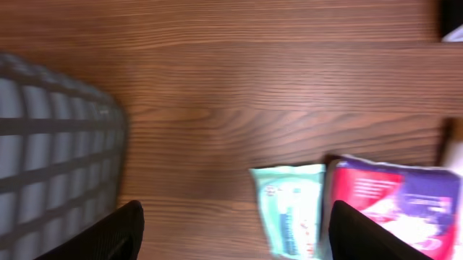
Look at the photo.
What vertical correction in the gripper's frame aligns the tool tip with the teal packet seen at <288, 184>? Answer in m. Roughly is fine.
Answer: 0.11 m down
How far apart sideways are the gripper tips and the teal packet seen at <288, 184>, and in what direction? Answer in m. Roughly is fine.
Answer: 0.07 m right
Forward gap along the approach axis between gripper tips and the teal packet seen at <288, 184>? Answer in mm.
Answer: 157 mm
